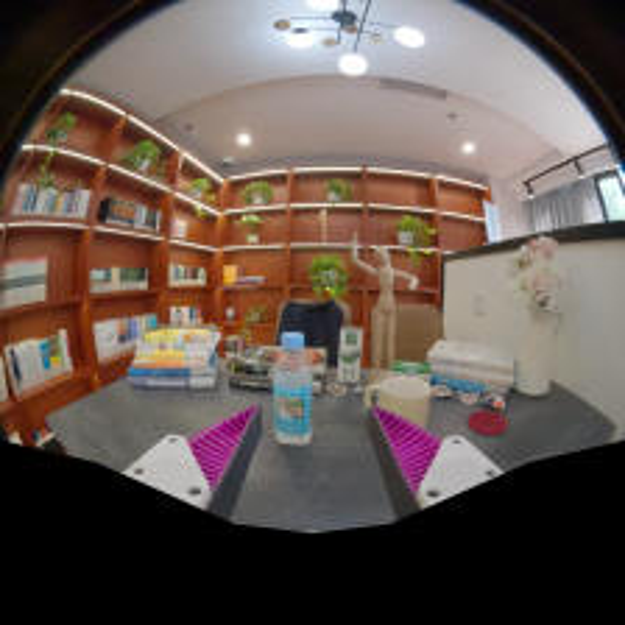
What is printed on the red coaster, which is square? The red coaster is round rather than square, and no print can be made out on it.
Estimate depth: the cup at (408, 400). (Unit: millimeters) 308
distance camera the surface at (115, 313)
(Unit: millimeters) 1472
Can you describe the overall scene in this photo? A gripper with two jaws reaches over a dark grey table holding a plastic bottle, a mug, stacks of books, a wooden mannequin and a vase of flowers. Behind the table, reddish-brown shelves hold books and green potted plants. A light fixture with several round lamps hangs from the ceiling.
